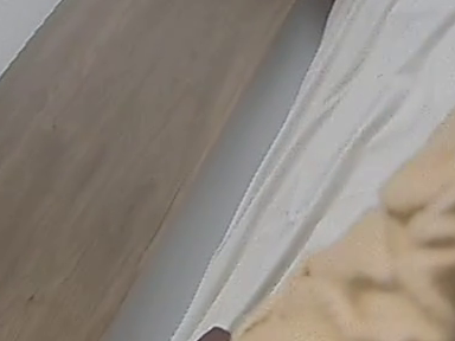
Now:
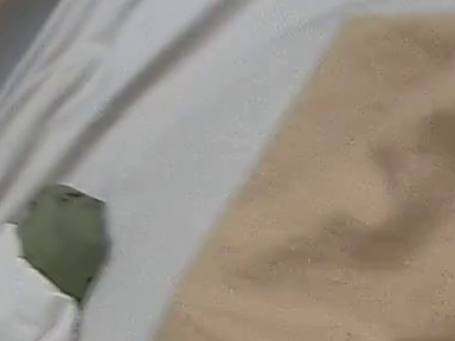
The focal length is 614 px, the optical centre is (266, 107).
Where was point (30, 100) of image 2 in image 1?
[329, 124]
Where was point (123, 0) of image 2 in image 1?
[418, 32]
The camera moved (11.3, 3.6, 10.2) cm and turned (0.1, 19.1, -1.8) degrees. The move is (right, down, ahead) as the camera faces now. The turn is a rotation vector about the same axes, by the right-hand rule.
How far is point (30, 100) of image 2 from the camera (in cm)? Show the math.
Same point in image 1: (329, 124)
Lens distortion: too large to triangulate
Depth ≈ 83.4 cm
